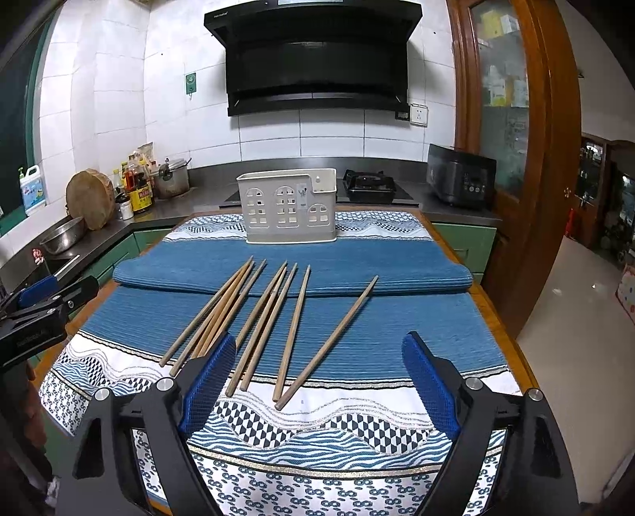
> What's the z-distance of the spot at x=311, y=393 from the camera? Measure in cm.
22.7
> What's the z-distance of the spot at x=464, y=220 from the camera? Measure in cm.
77.1
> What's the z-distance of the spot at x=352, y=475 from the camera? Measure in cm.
14.9
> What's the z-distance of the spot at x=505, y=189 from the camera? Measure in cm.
79.1
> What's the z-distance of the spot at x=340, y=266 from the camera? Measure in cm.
41.9
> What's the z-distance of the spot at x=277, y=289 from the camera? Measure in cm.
36.2
